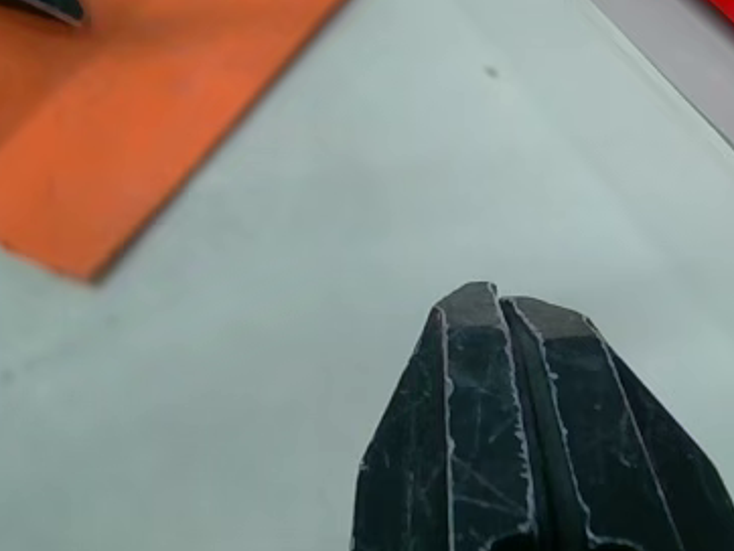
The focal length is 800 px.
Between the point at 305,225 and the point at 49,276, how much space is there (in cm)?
5.1

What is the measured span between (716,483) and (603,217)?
0.130 m

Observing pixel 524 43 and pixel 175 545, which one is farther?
pixel 524 43

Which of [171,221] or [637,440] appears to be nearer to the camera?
[637,440]

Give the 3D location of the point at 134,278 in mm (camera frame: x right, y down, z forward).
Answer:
(-46, 0, 163)

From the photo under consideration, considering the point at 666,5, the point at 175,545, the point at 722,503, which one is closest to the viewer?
the point at 722,503

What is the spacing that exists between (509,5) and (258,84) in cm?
7.8

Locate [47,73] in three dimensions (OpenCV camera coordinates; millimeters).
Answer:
(-74, -47, 190)

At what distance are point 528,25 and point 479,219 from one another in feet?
0.231

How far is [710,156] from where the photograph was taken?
0.197 metres

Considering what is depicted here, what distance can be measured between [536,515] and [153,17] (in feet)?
0.578

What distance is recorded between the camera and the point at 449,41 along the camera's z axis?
0.685 ft

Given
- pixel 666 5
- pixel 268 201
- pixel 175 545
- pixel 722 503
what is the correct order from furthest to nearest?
pixel 666 5
pixel 268 201
pixel 175 545
pixel 722 503

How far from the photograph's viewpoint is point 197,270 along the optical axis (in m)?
0.165

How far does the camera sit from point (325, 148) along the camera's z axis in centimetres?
18.4

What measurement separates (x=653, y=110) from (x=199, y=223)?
0.396 feet

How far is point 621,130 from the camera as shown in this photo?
0.201 meters

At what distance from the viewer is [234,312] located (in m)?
0.161

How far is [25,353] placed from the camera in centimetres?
15.5

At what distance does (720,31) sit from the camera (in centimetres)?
23.0

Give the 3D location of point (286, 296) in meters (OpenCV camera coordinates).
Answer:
(-0.016, 0.004, 0.164)

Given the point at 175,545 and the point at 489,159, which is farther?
the point at 489,159

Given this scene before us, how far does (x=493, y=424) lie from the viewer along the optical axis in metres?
0.066
